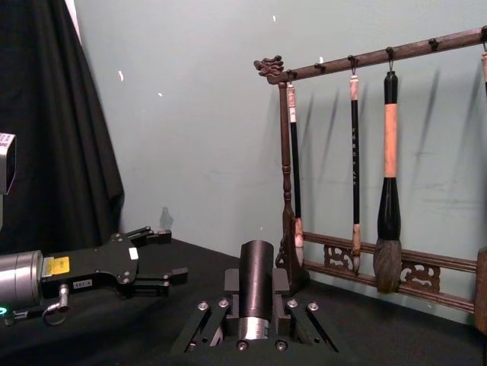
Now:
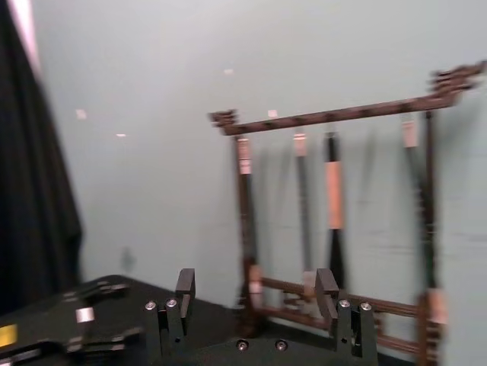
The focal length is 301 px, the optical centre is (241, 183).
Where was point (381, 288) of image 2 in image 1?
[435, 246]
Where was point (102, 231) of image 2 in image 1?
[141, 191]
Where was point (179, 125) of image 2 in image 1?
[220, 80]
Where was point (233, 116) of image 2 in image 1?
[278, 63]
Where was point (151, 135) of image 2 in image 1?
[191, 92]
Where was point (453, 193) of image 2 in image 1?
out of view
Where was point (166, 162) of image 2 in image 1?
[205, 119]
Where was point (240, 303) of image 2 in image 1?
[280, 257]
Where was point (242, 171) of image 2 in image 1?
[288, 120]
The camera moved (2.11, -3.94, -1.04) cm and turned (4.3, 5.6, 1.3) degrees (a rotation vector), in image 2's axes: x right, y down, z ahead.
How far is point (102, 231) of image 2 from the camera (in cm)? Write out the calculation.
In image 1: (141, 191)
Lens distortion: small
Corrected for the turn = (141, 191) rotated by (-4.3, -5.6, -1.3) degrees = (107, 217)
Disparity in y = 217 - 231 = -14 px
Pixels from centre = 217 - 183 = 34 px
Depth = (focal length · move down - pixels from centre · move ahead) / disparity = (301 · (-3.94) - 34 · (-1.04)) / (-14) = (-1185.94 - (-35.36)) / (-14) = -1150.58 / (-14) = 82.2 cm
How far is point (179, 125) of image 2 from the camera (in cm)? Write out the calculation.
In image 1: (220, 80)
Lens distortion: small
Corrected for the turn = (220, 80) rotated by (-4.3, -5.6, -1.3) degrees = (189, 104)
Disparity in y = 104 - 125 = -21 px
Pixels from centre = 104 - 183 = -79 px
Depth = (focal length · move down - pixels from centre · move ahead) / disparity = (301 · (-3.94) - (-79) · (-1.04)) / (-21) = (-1185.94 - 82.16) / (-21) = -1268.1 / (-21) = 60.4 cm
